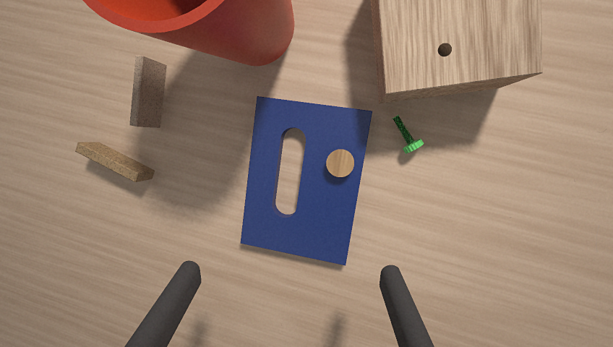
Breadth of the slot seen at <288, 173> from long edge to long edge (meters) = 0.020
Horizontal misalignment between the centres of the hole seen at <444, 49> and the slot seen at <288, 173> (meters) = 0.125
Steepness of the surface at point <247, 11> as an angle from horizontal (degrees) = 83
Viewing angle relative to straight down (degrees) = 12
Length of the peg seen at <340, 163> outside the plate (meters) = 0.008
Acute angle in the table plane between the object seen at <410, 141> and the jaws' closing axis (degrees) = 57
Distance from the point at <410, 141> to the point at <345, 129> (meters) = 0.047
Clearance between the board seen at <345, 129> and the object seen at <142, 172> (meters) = 0.089
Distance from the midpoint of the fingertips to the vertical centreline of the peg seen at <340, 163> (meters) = 0.059
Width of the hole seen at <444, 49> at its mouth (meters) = 0.007
